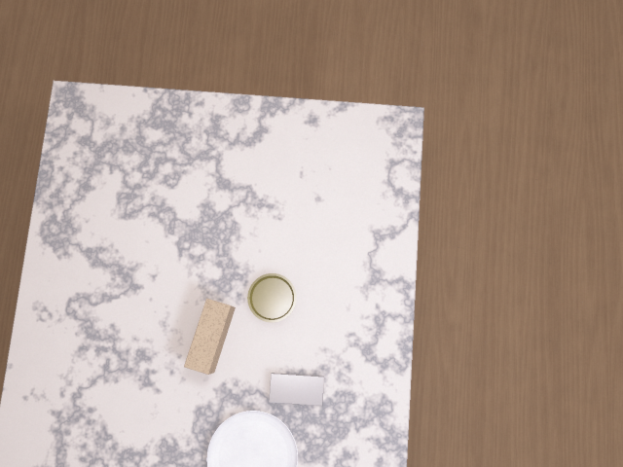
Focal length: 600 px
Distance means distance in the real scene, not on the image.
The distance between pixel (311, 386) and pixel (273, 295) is 6.3in.
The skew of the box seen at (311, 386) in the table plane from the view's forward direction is 85 deg.
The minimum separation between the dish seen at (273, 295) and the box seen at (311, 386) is 3.2in.
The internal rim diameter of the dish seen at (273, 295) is 2.9in.
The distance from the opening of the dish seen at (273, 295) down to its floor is 0.4in.
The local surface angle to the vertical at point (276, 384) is 90 deg.
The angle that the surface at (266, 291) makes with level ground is 0 deg.
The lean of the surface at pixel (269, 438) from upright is 90 deg.
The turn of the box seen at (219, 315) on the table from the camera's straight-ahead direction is 18 deg.
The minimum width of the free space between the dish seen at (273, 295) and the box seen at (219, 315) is 0.9in.
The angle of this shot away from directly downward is 10 deg.
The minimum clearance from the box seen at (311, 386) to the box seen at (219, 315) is 3.5in.
